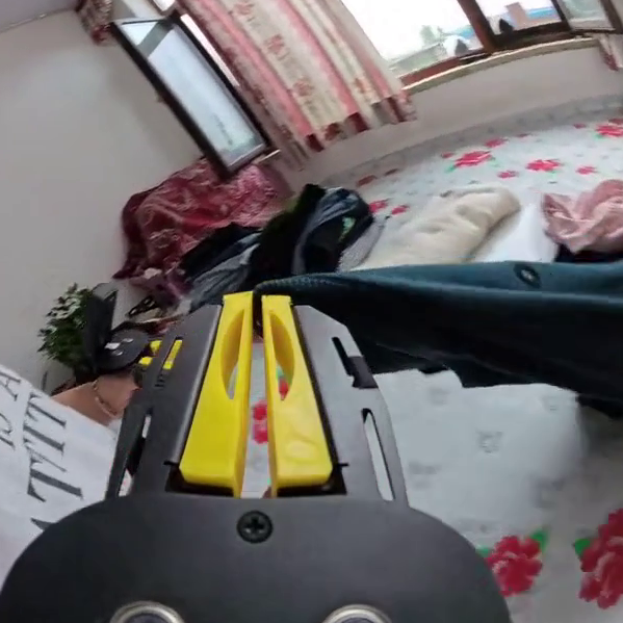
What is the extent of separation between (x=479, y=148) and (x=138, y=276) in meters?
2.347

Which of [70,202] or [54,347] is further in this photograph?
[70,202]

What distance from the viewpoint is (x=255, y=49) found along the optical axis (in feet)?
5.211

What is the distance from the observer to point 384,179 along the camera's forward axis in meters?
1.687

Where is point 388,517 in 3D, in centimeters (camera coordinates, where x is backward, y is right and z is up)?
(-4.9, 1.7, -4.0)

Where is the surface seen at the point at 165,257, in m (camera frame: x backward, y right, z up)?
(-1.760, -0.962, 0.364)

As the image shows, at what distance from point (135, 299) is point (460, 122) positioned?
258.0cm

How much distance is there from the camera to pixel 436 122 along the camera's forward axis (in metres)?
1.608

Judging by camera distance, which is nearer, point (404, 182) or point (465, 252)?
point (465, 252)

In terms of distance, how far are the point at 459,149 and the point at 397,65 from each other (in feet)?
2.518

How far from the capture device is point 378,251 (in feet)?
3.463

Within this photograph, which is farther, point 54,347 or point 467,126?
point 467,126

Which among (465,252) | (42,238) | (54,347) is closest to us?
(465,252)

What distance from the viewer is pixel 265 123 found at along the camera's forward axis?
1958mm

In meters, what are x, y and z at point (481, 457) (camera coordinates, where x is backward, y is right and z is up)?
(-0.423, 0.293, -0.237)

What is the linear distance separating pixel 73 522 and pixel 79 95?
9.953ft

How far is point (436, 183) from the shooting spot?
1306 mm

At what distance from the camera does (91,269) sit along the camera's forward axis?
1.708 meters

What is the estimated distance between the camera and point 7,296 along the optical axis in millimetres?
1258

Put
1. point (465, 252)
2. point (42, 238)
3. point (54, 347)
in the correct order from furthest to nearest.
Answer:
point (42, 238) > point (54, 347) > point (465, 252)

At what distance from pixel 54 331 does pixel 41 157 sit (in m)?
1.468

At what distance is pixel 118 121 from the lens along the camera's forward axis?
181.6cm

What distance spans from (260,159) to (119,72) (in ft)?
5.528
